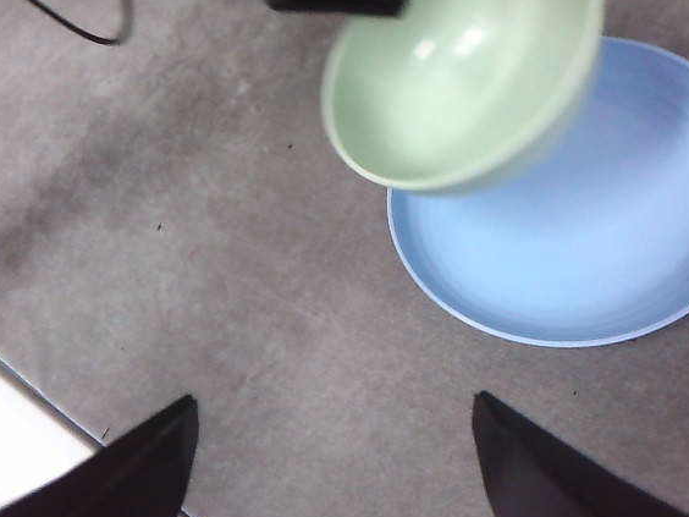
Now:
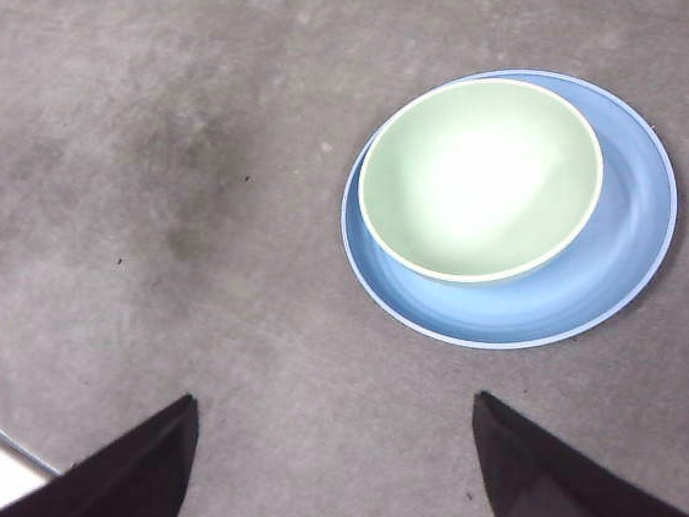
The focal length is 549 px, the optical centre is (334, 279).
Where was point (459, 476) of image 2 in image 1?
hidden
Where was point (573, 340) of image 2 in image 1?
[633, 342]
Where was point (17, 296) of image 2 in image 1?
[59, 256]
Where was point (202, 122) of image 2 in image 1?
[246, 84]
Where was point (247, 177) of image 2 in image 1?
[290, 145]
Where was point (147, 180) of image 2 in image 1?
[188, 144]
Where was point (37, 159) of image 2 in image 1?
[81, 117]
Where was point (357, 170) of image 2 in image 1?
hidden
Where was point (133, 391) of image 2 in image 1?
[168, 361]
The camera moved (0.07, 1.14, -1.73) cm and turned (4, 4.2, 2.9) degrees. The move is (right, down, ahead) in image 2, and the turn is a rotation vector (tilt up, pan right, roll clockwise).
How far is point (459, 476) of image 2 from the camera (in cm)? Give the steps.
Match in image 1: hidden, so can't triangulate
Estimated depth ≈ 31.2 cm
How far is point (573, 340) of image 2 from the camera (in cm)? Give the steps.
Match in image 1: (633, 342)
Lens distortion: small
Without the rotation = (633, 342) rotated by (-4, -4.2, -2.9) degrees = (589, 364)
Shift in y = 364 - 340 = 24 px
Pixels from centre = 364 - 279 = 85 px
Depth = (focal length × move down - pixels from centre × move ahead) / shift = (549 × 1.14 - 85 × (-1.73)) / 24 = (625.86 - (-147.05)) / 24 = 772.91 / 24 = 32.2 cm
